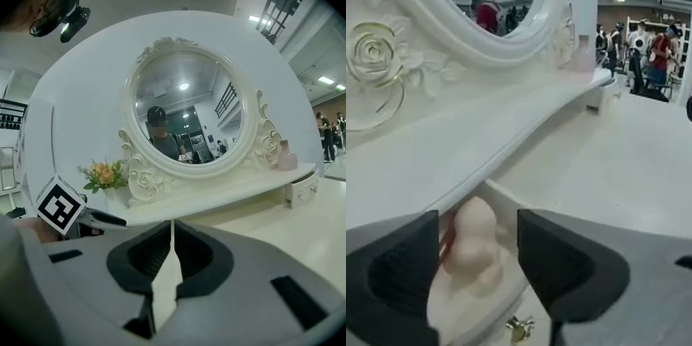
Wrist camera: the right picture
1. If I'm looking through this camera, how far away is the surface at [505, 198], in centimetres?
about 17.0 cm
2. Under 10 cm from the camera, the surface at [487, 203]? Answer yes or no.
no
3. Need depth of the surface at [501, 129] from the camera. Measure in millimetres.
about 221 mm
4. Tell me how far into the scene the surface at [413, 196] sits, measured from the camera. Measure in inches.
about 5.2 in
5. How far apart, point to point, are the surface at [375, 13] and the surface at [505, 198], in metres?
about 0.226 m
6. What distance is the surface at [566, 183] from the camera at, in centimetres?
about 29.1 cm
